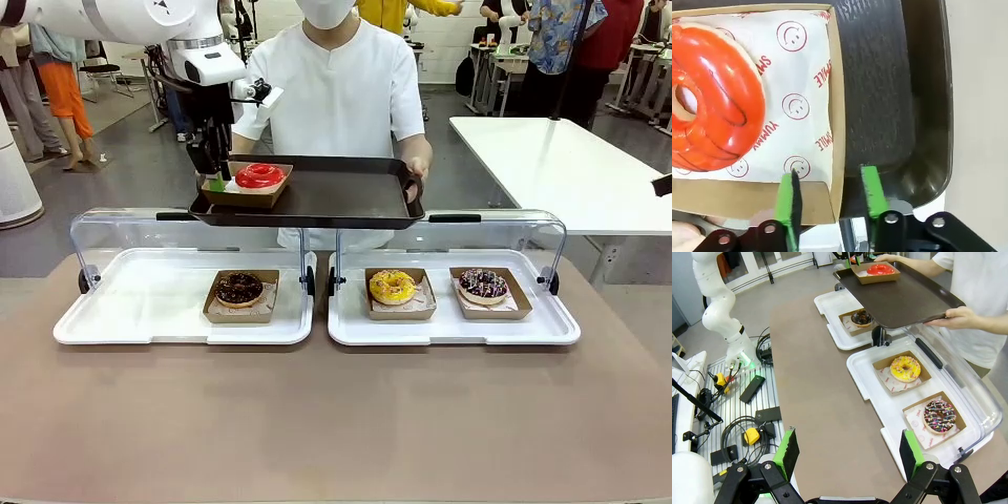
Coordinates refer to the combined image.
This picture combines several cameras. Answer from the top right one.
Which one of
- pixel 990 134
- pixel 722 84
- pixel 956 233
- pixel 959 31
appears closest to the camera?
pixel 956 233

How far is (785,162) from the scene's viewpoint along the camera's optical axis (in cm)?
19.3

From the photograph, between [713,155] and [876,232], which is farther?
[713,155]

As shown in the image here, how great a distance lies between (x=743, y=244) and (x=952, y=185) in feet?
1.471

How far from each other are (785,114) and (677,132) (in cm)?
6.5

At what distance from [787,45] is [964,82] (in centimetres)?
32.7

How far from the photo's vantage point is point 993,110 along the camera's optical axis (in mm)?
426

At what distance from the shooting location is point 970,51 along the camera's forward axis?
388 mm

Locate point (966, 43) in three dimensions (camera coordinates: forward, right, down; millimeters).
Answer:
(384, 178, -109)

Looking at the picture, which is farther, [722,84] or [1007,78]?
[1007,78]

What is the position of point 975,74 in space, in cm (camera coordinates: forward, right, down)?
(40.2, 19.7, -7.1)

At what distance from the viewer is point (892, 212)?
0.117m

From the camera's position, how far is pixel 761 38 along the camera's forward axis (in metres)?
0.154

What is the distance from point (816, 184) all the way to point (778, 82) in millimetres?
75

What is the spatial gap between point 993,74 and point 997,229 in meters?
0.332

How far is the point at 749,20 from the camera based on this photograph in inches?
5.82

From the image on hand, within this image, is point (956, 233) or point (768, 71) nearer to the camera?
point (956, 233)

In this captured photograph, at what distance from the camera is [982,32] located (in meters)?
0.376

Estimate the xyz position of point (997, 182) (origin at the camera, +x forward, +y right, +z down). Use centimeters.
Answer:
(48.5, 28.3, 10.3)

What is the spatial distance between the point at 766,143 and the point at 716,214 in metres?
0.066

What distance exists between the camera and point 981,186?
0.488 m

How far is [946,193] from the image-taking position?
493mm

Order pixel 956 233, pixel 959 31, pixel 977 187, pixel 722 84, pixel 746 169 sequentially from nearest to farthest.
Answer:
1. pixel 956 233
2. pixel 722 84
3. pixel 746 169
4. pixel 959 31
5. pixel 977 187
